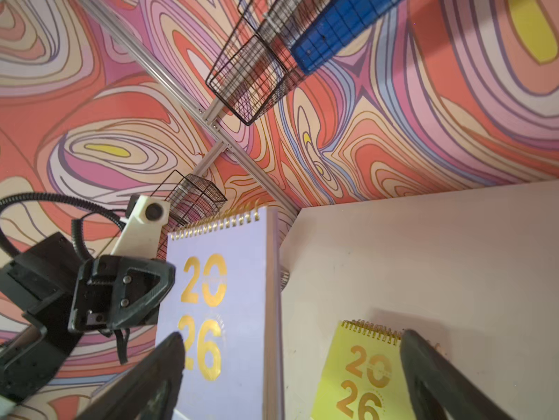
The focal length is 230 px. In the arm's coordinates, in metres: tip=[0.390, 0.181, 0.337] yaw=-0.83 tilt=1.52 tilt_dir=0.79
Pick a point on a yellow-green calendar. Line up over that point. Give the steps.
Yellow-green calendar: at (362, 391)
Where the gripper would land: below the image
Offset right in the image ≈ -0.101 m
Offset up in the image ≈ 0.104 m
Image right, in the arm's axes = (cos(yaw), sin(yaw)) = (cos(-0.83), sin(-0.83)) = (0.675, -0.738)
Image up, in the arm's axes = (-sin(yaw), cos(yaw)) = (0.738, 0.675)
Move = offset right * image right + offset up * image up = -0.101 * (0.675, -0.738) + 0.104 * (0.738, 0.675) = (0.009, 0.145) m
New position = tip + move = (0.390, 0.181) + (0.009, 0.145) = (0.399, 0.326) m
Length of the move = sqrt(0.009^2 + 0.145^2) = 0.145 m
Lined up before moving (within 0.02 m)? 0.145 >= 0.02, so no
